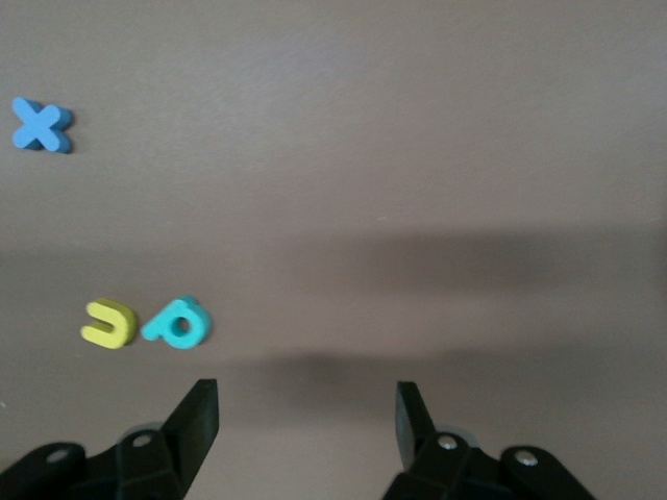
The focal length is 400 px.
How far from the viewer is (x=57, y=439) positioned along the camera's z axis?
0.774 feet

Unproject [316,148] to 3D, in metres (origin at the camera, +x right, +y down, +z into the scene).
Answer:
(-0.010, -0.050, 0.194)

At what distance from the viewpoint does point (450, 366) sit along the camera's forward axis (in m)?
0.207

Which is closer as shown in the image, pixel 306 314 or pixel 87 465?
pixel 87 465

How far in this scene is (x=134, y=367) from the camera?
223mm

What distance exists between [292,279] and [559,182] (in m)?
0.136

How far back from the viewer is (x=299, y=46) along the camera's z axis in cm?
18.6

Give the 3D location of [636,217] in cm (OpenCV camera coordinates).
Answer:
(14.0, -1.6, 18.6)

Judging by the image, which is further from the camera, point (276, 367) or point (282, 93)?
point (276, 367)

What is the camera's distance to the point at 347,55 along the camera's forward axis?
0.185 m

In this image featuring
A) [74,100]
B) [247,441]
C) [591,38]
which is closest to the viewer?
[591,38]

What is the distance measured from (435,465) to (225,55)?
188 mm

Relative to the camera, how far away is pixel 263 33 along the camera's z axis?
0.612ft

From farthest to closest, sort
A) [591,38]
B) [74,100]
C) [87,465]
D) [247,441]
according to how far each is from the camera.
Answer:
[247,441]
[74,100]
[591,38]
[87,465]

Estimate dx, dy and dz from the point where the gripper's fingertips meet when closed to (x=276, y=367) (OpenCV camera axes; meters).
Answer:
(-0.021, 0.002, 0.052)

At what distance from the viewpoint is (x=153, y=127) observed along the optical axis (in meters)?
0.199

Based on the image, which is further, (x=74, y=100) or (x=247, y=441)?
(x=247, y=441)

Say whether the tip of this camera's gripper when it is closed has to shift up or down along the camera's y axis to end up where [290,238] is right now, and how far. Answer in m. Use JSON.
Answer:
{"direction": "up", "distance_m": 0.067}

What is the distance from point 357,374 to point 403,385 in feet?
0.228

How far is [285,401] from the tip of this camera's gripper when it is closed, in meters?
0.061

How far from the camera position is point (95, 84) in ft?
0.647

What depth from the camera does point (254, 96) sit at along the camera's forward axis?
19.2 cm

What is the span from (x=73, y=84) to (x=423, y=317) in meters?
0.210

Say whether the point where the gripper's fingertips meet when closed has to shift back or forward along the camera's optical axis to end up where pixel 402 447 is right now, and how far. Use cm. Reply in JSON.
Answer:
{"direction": "back", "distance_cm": 2.8}

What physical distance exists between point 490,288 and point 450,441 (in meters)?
0.105

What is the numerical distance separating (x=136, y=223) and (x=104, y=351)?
0.076 metres

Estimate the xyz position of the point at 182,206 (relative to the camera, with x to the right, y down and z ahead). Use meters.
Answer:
(-0.078, -0.023, 0.204)
